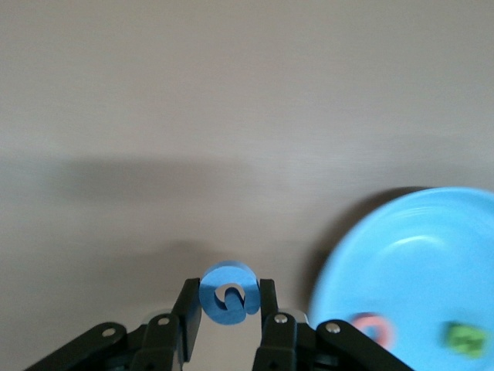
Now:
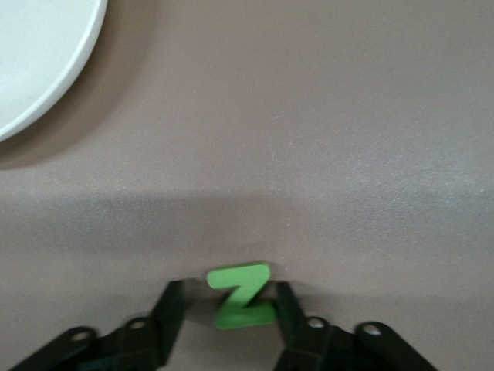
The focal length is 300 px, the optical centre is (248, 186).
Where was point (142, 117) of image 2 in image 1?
out of view
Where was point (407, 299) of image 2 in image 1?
[12, 317]
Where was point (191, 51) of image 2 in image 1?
out of view
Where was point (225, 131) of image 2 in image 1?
out of view
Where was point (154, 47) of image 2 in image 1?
out of view
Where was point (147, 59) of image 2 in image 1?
out of view
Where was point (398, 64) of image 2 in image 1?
[15, 143]
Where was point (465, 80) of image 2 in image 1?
[66, 159]
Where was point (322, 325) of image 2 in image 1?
on the gripper
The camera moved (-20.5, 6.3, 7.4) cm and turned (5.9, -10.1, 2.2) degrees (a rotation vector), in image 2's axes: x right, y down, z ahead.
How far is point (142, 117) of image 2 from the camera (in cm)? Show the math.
Same point in image 1: out of view, so can't triangulate
Estimated depth ≈ 16.8 cm
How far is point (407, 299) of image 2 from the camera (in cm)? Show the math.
Same point in image 1: (12, 317)
Lens distortion: small
Without the rotation = (12, 317) rotated by (-5.9, 10.1, -2.2) degrees = (84, 346)
Parallax in x = 84 - 407 = -323 px
Pixels from centre = 84 - 248 = -164 px
Depth = (focal length * move right - pixels from centre * move ahead) / parallax = (300 * (-20.5) - (-164) * 7.4) / (-323) = (-6150 - (-1213.6)) / (-323) = -4936.4 / (-323) = 15.3 cm
